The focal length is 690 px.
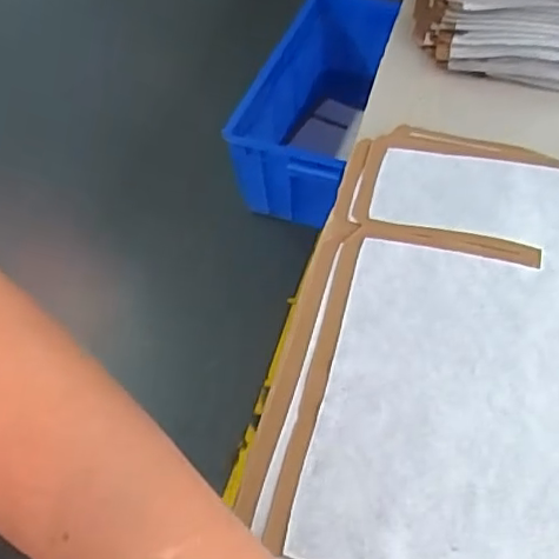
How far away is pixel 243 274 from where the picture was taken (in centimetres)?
235.3

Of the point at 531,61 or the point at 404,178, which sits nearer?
the point at 404,178

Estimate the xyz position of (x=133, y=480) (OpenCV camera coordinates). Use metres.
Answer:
(-0.049, 0.070, 0.241)

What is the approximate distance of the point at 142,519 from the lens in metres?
0.232

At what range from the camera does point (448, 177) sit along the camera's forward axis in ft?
1.248

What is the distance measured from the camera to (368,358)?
313mm

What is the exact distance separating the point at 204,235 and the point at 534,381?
209.5 centimetres

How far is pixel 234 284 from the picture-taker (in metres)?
2.380

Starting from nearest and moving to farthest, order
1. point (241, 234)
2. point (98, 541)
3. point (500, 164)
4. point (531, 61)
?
point (98, 541) → point (500, 164) → point (531, 61) → point (241, 234)

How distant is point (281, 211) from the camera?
1.323 m

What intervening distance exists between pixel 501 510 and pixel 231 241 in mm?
2067

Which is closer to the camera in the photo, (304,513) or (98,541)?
(98,541)

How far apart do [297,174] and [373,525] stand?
3.278ft

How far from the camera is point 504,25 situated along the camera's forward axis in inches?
17.51

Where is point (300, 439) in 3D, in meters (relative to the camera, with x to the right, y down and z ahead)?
(0.010, 0.070, 0.297)

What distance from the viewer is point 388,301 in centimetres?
33.2

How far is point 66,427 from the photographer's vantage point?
244 millimetres

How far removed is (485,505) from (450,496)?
1.5cm

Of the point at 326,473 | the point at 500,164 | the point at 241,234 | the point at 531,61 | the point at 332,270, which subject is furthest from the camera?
the point at 241,234

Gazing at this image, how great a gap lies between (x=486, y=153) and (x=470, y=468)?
0.633ft

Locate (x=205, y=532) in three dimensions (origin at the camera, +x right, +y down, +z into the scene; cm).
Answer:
(-2.5, 8.7, 23.6)

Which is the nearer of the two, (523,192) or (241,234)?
(523,192)

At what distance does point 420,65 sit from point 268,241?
5.799 feet
